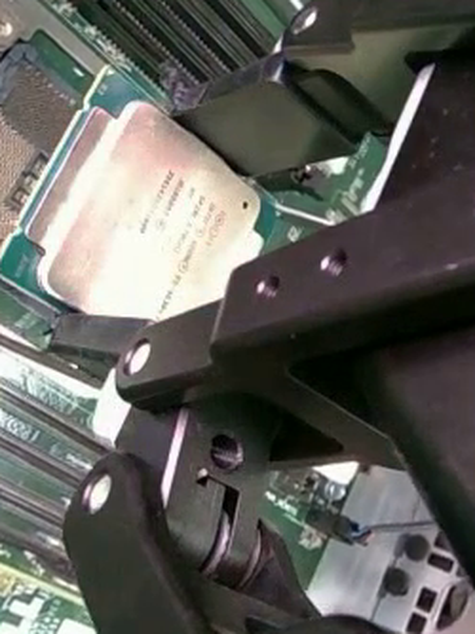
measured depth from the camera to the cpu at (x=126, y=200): 14 cm
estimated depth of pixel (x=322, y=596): 27 cm
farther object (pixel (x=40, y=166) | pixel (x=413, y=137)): pixel (x=40, y=166)
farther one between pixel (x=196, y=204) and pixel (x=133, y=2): pixel (x=133, y=2)
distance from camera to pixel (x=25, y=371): 18 cm
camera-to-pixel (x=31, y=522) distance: 18 cm
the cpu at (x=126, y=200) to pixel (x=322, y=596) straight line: 19 cm
